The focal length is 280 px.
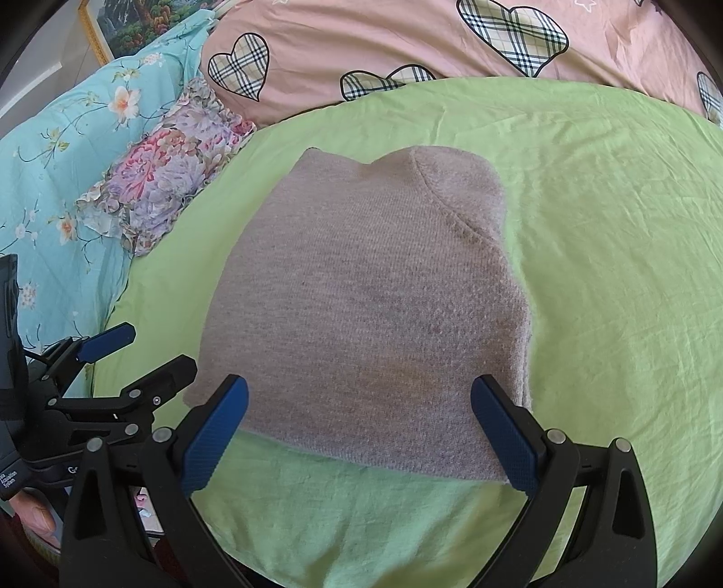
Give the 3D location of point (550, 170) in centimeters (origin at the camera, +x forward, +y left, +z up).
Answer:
(24.6, -22.7, 15.2)

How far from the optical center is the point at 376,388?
5.35 inches

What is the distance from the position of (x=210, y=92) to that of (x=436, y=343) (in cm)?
81.0

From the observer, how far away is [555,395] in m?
0.130

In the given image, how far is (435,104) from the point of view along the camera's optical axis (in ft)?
1.230

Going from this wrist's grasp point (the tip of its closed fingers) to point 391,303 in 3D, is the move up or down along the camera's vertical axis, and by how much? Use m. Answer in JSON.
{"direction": "up", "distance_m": 0.034}

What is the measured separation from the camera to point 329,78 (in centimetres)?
45.4

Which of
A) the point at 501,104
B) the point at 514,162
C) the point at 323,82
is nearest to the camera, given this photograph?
the point at 514,162

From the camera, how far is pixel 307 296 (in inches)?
6.46

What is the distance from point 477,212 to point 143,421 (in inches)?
8.80

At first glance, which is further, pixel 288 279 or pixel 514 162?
pixel 514 162

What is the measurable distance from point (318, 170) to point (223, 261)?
0.166 m

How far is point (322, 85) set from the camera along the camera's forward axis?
47.0 cm

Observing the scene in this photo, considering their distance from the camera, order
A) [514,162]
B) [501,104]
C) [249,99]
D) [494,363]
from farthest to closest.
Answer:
1. [249,99]
2. [501,104]
3. [514,162]
4. [494,363]

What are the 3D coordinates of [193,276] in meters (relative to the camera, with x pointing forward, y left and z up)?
(0.341, 0.231, 0.033)

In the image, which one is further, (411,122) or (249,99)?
(249,99)

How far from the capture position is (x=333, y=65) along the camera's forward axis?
0.421m

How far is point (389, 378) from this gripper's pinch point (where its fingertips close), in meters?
0.017

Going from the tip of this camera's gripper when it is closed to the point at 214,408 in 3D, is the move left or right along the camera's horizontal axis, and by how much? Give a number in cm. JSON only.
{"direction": "left", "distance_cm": 5.0}

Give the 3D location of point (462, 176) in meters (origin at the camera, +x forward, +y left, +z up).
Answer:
(0.203, -0.086, 0.101)

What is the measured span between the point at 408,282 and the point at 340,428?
0.281ft

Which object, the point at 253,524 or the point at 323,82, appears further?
the point at 323,82

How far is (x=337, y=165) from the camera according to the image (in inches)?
11.60

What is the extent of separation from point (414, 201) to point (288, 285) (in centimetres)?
10.4

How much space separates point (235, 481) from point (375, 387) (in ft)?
0.440

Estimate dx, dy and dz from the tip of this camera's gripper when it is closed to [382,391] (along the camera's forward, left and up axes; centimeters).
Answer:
(0.5, -1.1, -1.0)

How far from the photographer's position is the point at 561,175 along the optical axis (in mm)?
234
